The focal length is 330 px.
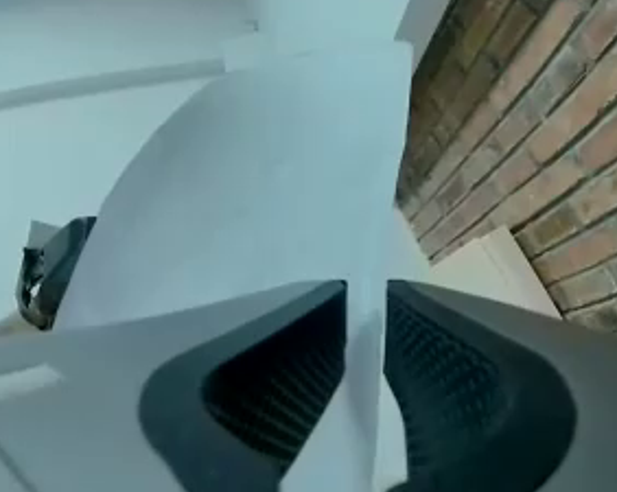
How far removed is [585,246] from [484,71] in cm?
34.3

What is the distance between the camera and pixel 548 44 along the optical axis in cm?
33.7

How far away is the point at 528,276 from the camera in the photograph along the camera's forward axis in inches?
20.24

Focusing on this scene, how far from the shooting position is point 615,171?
33.1 cm

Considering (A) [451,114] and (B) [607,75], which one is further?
(A) [451,114]

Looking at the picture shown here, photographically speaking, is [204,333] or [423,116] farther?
[423,116]

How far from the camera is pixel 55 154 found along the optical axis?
102.6cm

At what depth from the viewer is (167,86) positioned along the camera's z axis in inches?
46.22

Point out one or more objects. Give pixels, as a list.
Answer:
- sheet [281,202]

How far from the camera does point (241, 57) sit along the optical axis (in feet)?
3.664

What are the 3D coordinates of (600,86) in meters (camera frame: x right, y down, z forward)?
(0.385, -0.179, 0.297)

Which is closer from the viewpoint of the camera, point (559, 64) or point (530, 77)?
point (559, 64)

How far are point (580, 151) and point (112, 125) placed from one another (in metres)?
1.357

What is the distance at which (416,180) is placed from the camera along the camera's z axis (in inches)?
31.44

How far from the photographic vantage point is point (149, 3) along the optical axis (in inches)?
48.40

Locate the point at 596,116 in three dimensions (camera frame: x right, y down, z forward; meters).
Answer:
(0.389, -0.144, 0.324)

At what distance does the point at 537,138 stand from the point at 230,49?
115.7 cm

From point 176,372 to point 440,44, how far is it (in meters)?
0.687
